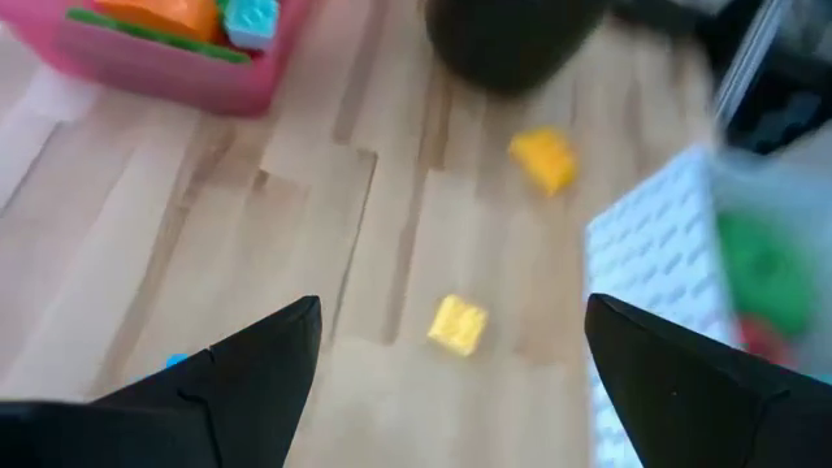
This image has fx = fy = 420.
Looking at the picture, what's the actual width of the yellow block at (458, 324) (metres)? around 0.035 metres
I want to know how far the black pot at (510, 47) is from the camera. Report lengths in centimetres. around 34.7 centimetres
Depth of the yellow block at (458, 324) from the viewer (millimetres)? around 293 millimetres
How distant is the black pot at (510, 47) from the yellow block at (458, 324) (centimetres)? around 22.9 centimetres
